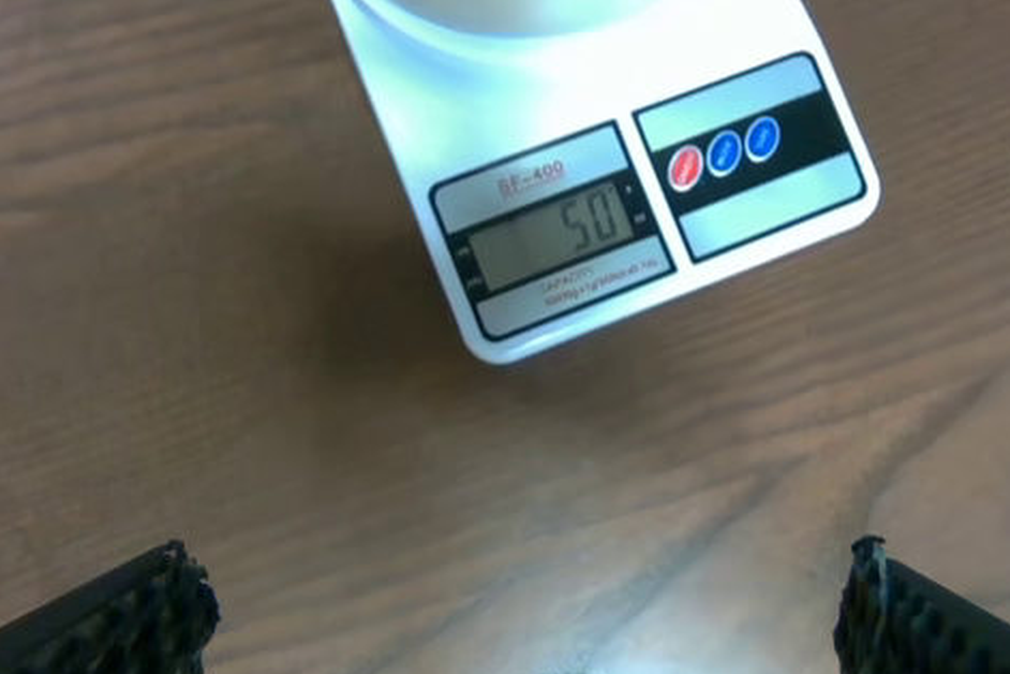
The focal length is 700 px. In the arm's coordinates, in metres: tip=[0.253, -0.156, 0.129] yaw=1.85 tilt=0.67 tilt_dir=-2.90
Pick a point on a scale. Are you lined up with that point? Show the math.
Scale: at (633, 155)
Spot straight below the gripper: (512, 541)
Gap right in the image ≈ 0.038 m
Gap up in the image ≈ 0.125 m
Image right, in the arm's axes = (cos(yaw), sin(yaw)) = (cos(1.85), sin(1.85)) = (-0.276, 0.961)
Image up, in the arm's axes = (-sin(yaw), cos(yaw)) = (-0.961, -0.276)
Move = gap right × image right + gap up × image up = 0.038 × (-0.276, 0.961) + 0.125 × (-0.961, -0.276) = (-0.131, 0.002) m
Target = tip + move = (0.253, -0.156) + (-0.131, 0.002) = (0.122, -0.154) m
Distance to move = √((-0.131)² + 0.002²) = 0.131 m
Lined up (within 0.02 m)? 0.131 ≥ 0.02, so no
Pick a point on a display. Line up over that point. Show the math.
Display: at (571, 228)
Spot straight below the gripper: (512, 541)
Gap right in the image ≈ 0.017 m
Gap up in the image ≈ 0.100 m
Image right, in the arm's axes = (cos(yaw), sin(yaw)) = (cos(1.85), sin(1.85)) = (-0.276, 0.961)
Image up, in the arm's axes = (-sin(yaw), cos(yaw)) = (-0.961, -0.276)
Move = gap right × image right + gap up × image up = 0.017 × (-0.276, 0.961) + 0.100 × (-0.961, -0.276) = (-0.101, -0.011) m
Target = tip + move = (0.253, -0.156) + (-0.101, -0.011) = (0.152, -0.167) m
Distance to move = √((-0.101)² + (-0.011)²) = 0.102 m
Already lined up (within 0.02 m)? 0.102 ≥ 0.02, so no
